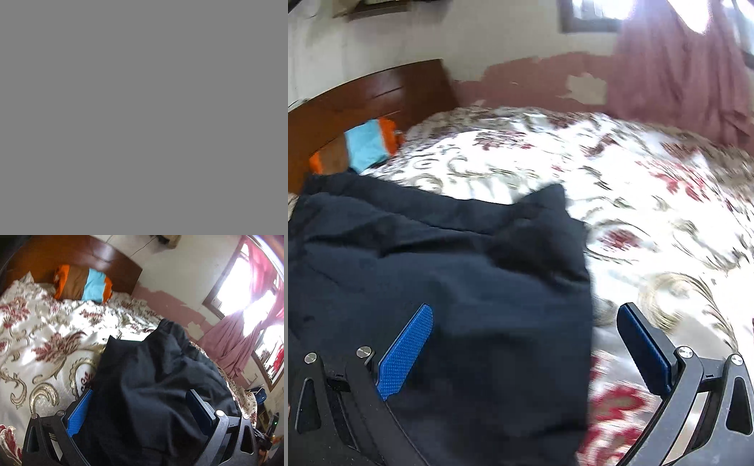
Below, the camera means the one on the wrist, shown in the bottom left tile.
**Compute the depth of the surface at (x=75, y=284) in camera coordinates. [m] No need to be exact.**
around 0.46 m

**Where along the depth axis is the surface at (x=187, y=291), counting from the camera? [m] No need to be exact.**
around 1.01 m

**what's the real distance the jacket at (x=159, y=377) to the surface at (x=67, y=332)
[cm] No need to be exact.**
around 32 cm

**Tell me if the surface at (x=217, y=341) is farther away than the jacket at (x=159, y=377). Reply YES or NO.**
YES

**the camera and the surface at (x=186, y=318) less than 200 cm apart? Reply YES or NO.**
YES

